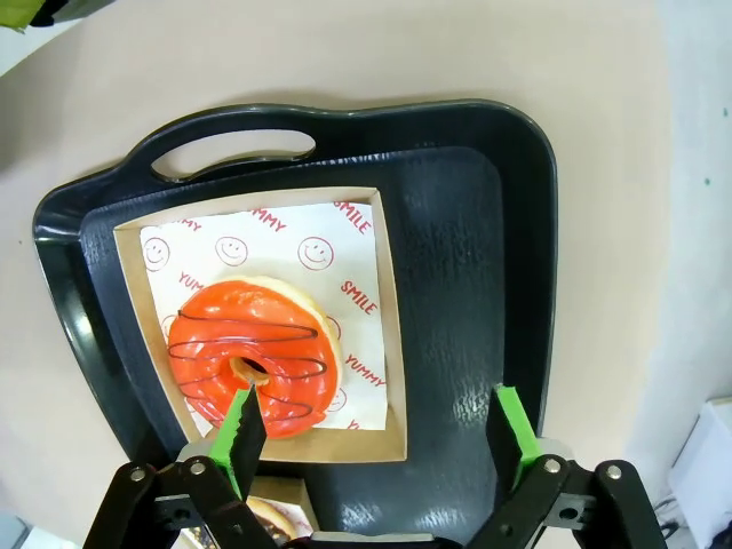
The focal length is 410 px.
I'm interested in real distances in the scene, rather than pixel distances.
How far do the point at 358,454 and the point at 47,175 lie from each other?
0.28 metres

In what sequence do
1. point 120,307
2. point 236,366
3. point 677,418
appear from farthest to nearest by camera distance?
point 677,418 > point 120,307 > point 236,366

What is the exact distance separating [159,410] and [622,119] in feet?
1.12

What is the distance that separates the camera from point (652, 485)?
1.48m

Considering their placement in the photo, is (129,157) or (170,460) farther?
(170,460)

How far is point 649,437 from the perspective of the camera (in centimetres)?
135.5

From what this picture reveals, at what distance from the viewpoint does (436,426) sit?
24.5 centimetres

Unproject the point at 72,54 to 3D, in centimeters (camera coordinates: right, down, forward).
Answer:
(-17.7, -13.8, 17.6)

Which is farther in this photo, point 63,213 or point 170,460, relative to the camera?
point 170,460

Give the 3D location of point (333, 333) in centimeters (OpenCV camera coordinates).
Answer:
(-1.6, 2.4, 20.3)

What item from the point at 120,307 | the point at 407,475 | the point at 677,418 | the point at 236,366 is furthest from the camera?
the point at 677,418

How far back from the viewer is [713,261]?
1.04 m

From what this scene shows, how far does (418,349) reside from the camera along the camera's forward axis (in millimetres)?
224

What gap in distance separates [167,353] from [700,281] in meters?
1.51

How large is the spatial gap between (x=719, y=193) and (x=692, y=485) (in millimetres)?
1222

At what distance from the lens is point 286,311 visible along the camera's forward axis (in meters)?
0.18

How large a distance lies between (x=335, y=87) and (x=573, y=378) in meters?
0.21

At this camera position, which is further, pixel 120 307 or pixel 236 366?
pixel 120 307

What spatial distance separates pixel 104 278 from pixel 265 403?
0.438ft

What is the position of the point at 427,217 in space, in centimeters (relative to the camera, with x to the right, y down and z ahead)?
(2.9, -3.2, 19.6)

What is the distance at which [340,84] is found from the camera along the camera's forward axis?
0.18 m

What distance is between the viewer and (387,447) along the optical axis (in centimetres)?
24.5

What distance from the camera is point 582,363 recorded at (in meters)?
0.22
